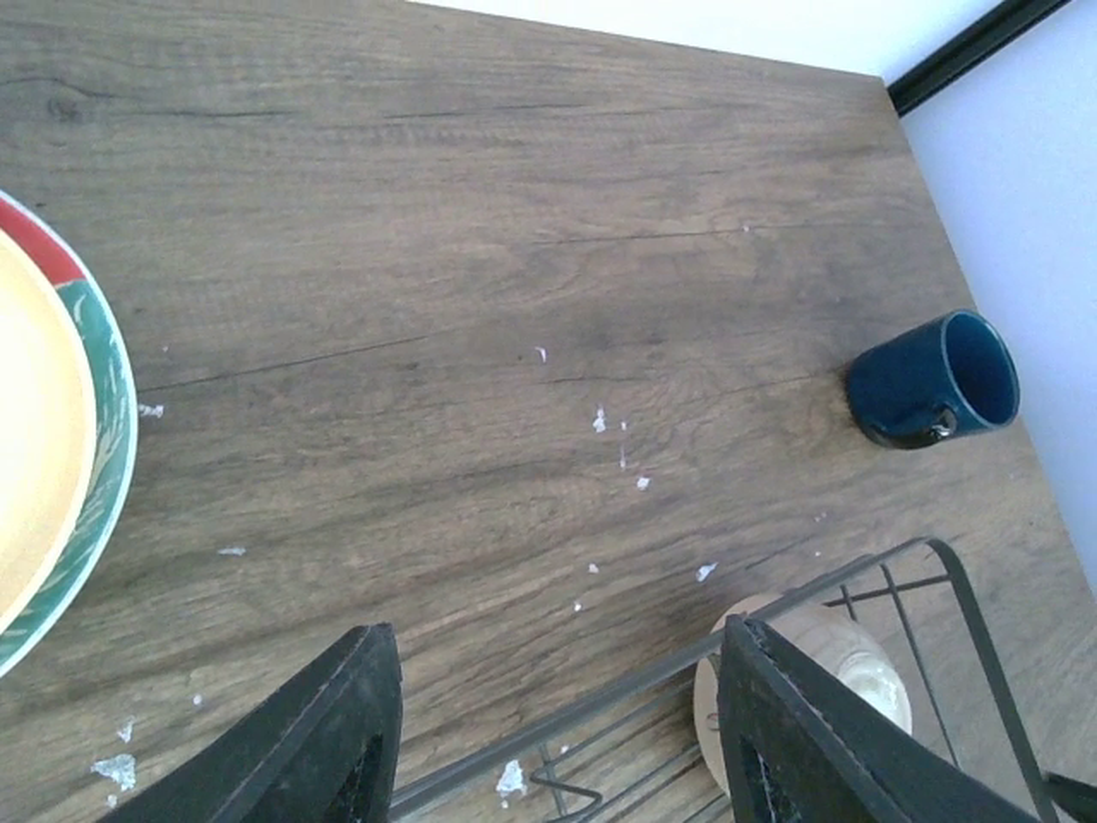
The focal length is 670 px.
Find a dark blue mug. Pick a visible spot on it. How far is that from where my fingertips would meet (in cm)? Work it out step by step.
Where the fingertips would meet: at (559, 662), depth ≈ 9.5 cm
Dark blue mug: at (935, 384), depth ≈ 45.9 cm
Forward = object depth − fingertip depth = 45.9 − 9.5 = 36.4 cm
Right of the fingertips ≈ 26.1 cm
Down from the fingertips ≈ -5.7 cm
Straight-line distance = √(forward² + right² + down²) = √(36.4² + 26.1² + (-5.7)²) = 45.2 cm
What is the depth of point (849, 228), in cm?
59.5
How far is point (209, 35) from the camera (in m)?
0.345
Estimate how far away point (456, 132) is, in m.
0.408
